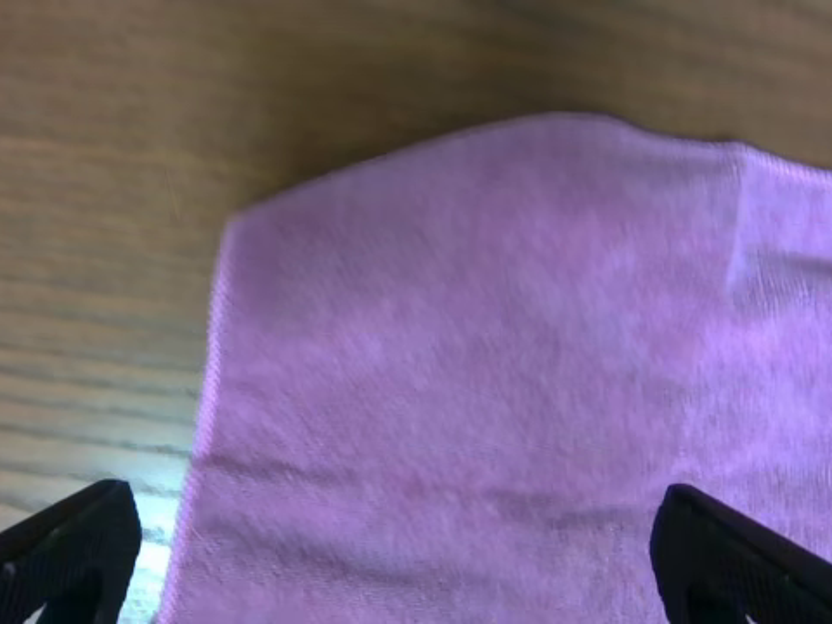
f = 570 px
1. how far r the fingers from the purple cloth at 572,311
0.133 meters
